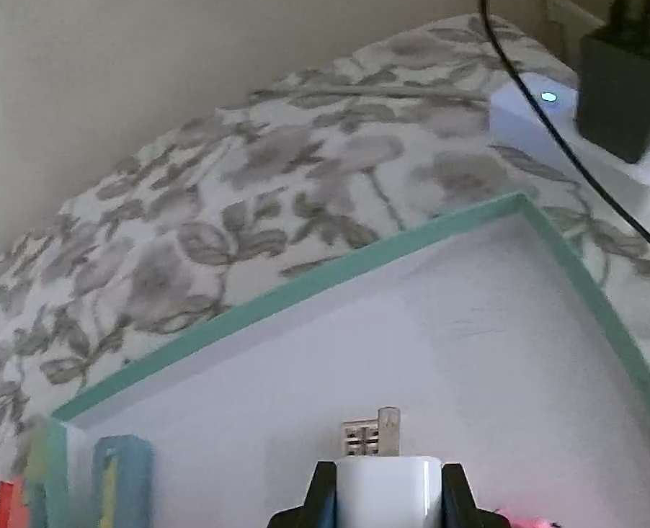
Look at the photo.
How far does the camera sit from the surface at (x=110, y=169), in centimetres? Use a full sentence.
From the lens, the surface at (x=110, y=169) is about 43.3 cm away.
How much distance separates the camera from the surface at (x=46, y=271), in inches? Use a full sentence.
The depth of the surface at (x=46, y=271) is 14.6 in.
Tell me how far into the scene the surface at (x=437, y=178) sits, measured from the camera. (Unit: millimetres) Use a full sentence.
Along the camera's viewing axis, the surface at (x=437, y=178) is 255 mm out.
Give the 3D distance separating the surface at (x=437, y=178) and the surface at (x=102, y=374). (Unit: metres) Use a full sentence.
The actual distance between the surface at (x=437, y=178) and the surface at (x=102, y=374) is close to 0.243 m.
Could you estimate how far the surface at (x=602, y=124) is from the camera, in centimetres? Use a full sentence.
The distance between the lens and the surface at (x=602, y=124) is 18.5 cm.
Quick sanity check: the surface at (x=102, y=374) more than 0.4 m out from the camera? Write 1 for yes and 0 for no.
0
